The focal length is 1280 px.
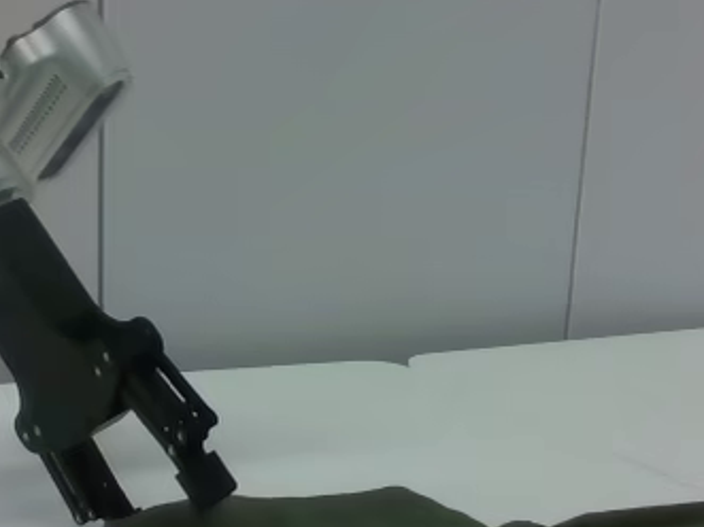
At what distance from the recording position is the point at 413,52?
0.958 metres

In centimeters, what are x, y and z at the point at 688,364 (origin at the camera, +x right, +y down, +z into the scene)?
(24.4, 7.4, 95.2)

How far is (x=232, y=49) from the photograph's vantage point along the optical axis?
0.902 metres

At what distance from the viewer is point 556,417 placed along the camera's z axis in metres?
0.800

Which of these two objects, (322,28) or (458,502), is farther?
(322,28)

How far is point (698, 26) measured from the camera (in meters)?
1.058

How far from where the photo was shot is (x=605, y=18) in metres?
1.021

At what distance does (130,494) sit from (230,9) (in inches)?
15.53

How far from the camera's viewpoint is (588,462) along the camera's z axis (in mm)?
707

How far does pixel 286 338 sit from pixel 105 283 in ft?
0.476

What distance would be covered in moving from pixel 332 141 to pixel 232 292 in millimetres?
132

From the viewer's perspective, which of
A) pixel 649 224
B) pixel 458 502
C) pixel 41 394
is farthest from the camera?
pixel 649 224

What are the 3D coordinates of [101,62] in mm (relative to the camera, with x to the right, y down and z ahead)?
(-116, -92, 596)

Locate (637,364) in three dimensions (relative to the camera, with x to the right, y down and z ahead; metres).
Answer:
(0.206, 0.074, 0.947)

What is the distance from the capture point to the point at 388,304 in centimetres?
98.7

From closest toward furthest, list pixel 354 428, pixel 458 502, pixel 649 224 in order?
pixel 458 502, pixel 354 428, pixel 649 224

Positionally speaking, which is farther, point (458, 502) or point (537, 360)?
point (537, 360)

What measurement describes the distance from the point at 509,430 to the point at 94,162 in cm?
33.5

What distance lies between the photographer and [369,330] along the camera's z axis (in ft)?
3.229

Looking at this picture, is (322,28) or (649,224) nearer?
(322,28)

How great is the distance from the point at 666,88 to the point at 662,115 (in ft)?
0.071

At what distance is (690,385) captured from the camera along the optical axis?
2.931ft

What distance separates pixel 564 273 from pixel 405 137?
0.610 feet
